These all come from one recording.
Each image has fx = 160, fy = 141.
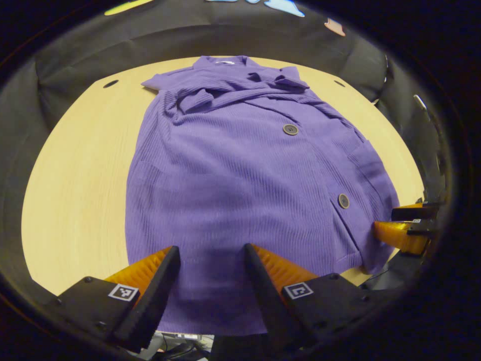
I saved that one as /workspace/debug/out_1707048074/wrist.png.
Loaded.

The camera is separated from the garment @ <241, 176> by 168mm.
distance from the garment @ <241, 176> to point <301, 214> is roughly 78mm
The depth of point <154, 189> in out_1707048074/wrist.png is 148mm.
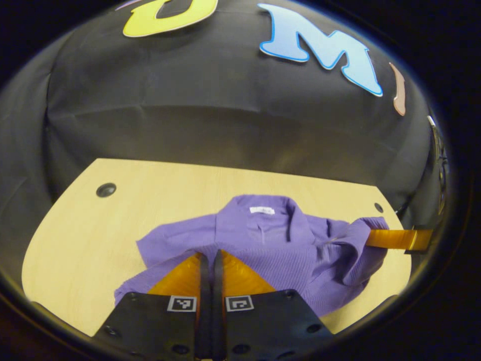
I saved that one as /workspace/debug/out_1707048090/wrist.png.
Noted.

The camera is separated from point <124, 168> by 375mm.
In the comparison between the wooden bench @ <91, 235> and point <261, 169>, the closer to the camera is the wooden bench @ <91, 235>.
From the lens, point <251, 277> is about 94mm away.
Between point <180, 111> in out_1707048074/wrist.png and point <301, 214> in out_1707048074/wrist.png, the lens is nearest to point <301, 214> in out_1707048074/wrist.png.
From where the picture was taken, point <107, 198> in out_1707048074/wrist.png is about 139mm away.
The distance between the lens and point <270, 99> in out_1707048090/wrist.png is 348mm.
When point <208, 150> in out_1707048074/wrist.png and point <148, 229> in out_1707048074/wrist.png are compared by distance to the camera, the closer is point <148, 229> in out_1707048074/wrist.png.
